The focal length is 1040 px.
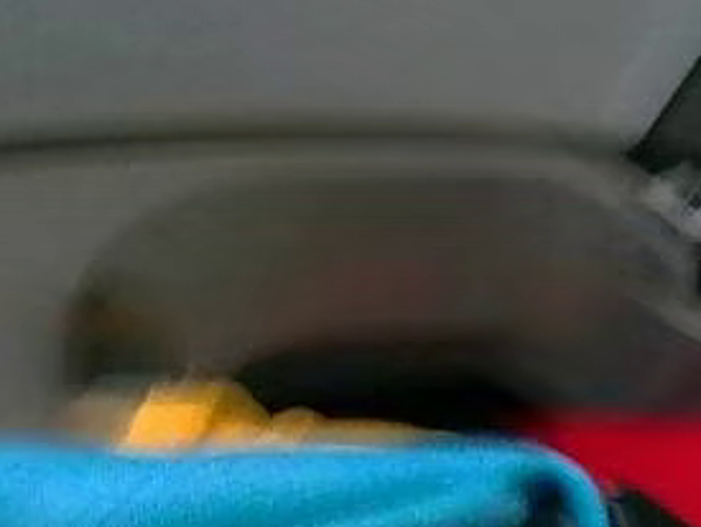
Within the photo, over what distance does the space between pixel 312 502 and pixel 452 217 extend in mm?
247

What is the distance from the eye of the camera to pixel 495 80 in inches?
24.04

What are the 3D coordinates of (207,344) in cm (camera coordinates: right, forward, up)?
(-3.9, 28.9, -2.3)

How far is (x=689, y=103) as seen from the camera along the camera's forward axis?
0.410 m

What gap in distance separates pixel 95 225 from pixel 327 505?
0.546ft

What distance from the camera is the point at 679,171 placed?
1.318ft

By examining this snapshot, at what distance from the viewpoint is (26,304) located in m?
0.239

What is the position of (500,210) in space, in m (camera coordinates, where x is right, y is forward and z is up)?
(0.052, 0.355, 0.018)

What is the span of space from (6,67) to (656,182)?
10.87 inches

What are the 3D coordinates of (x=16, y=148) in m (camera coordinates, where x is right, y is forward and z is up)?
(-0.078, 0.255, 0.026)

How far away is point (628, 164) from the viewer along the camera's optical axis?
39.2 cm

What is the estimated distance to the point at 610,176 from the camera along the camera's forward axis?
14.92 inches

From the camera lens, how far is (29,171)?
253 millimetres

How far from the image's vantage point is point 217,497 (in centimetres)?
10.3

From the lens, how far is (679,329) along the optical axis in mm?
369

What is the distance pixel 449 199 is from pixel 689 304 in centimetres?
10.5
